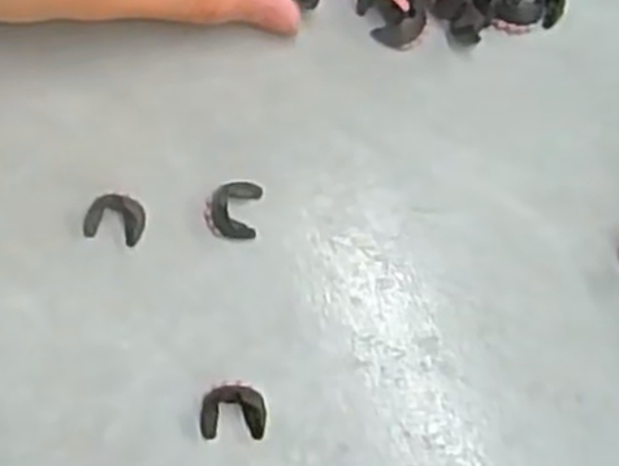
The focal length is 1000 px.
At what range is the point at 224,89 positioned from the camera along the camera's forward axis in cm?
28.3

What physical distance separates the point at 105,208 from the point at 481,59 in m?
0.115

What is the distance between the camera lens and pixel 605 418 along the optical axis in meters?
0.251

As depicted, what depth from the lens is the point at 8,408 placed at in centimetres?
24.8

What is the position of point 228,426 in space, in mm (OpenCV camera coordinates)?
(-20, 48, 248)

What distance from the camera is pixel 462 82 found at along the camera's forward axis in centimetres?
28.6

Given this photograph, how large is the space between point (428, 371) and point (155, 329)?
70 mm

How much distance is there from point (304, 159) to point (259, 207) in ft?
0.063

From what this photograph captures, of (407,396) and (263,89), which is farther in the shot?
(263,89)

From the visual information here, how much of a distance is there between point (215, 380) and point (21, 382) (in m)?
0.050

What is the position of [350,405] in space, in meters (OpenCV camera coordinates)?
(0.010, 0.043, 0.251)

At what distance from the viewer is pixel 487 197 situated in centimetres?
27.2

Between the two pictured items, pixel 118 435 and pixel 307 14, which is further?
pixel 307 14

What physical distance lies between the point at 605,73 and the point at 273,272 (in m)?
0.111

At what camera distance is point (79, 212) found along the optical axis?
10.55 inches

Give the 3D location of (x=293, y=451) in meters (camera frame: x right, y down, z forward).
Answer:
(-0.004, 0.054, 0.247)

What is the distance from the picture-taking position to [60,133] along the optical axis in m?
0.277

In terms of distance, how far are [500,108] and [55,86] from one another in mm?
127

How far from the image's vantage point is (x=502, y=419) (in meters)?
0.250

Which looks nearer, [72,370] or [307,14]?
[72,370]

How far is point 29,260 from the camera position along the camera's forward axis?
0.262 meters
